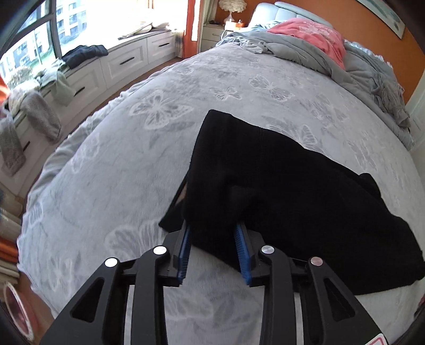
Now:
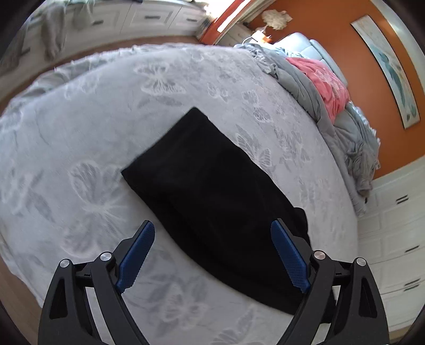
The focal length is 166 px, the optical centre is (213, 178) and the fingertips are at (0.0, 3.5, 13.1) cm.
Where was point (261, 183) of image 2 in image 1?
[320, 164]
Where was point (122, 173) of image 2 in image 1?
[161, 225]
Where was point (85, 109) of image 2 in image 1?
[97, 175]
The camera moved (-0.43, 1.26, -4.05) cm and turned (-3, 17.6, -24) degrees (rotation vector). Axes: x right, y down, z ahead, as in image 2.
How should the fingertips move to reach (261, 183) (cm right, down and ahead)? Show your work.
In image 1: (320, 164)
Lens distortion: too large to triangulate
Depth ≈ 29.8 cm
Right of the camera ≈ 9.0 cm
Down from the camera ≈ 0.9 cm
From the fingertips = (right, down, depth) − fingertips = (9.0, 0.9, 29.8) − (0.0, 3.5, 13.1) = (9.0, -2.6, 16.7) cm
If I closed now, would that point be between the fingertips? no
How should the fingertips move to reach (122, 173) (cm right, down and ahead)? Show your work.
In image 1: (161, 225)
Lens distortion: too large to triangulate
Depth ≈ 17.3 cm
Right of the camera ≈ -10.6 cm
Down from the camera ≈ -0.6 cm
From the fingertips = (right, down, depth) − fingertips = (-10.6, -0.6, 17.3) − (0.0, 3.5, 13.1) = (-10.6, -4.1, 4.2) cm
If I closed now, would that point be between the fingertips? no
